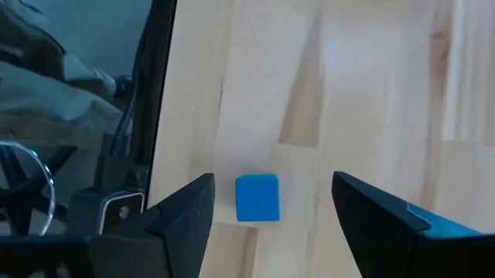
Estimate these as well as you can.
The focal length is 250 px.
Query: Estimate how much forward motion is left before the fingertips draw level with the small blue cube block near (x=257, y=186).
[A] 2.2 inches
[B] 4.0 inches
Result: A
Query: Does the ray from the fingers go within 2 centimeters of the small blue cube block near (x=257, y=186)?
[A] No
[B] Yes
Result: A
